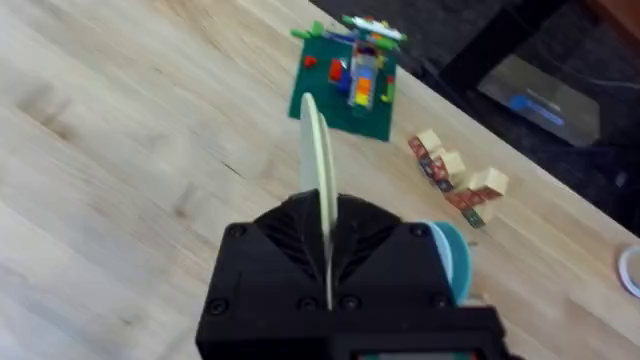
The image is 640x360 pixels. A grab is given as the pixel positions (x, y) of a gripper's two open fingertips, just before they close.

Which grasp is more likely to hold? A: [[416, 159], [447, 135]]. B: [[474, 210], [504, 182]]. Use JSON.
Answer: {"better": "B", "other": "slips"}

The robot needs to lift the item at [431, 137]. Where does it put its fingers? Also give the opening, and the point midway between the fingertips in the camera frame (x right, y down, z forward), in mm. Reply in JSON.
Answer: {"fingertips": [[468, 168], [499, 199]], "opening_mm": 61, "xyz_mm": [222, 13, 512]}

